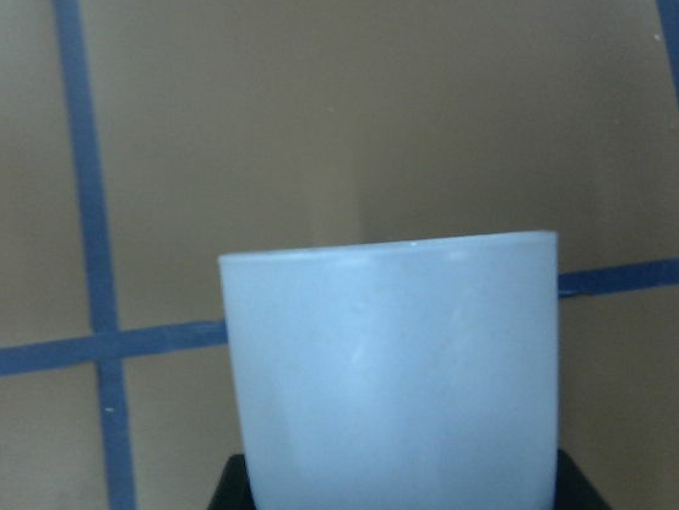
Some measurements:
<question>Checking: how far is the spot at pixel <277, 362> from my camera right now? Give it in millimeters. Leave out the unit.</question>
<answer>111</answer>
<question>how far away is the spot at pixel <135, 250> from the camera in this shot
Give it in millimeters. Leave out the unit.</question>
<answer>229</answer>
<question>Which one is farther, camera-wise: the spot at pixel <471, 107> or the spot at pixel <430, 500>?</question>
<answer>spot at pixel <471, 107></answer>
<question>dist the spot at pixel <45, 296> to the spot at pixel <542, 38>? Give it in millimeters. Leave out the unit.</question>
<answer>230</answer>
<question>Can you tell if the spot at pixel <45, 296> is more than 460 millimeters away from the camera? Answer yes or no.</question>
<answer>no</answer>
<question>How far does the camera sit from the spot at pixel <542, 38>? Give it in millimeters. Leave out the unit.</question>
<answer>243</answer>
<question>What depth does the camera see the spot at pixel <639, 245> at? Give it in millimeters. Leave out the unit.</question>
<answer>233</answer>
